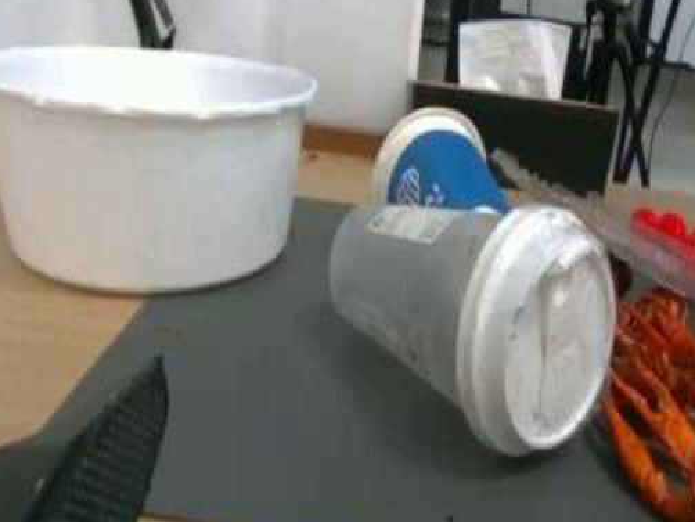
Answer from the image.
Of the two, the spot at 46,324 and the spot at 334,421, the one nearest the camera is the spot at 334,421.
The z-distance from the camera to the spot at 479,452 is 308 millimeters.
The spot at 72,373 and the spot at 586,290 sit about 250 millimeters from each other.
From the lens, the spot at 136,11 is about 706 millimeters away.
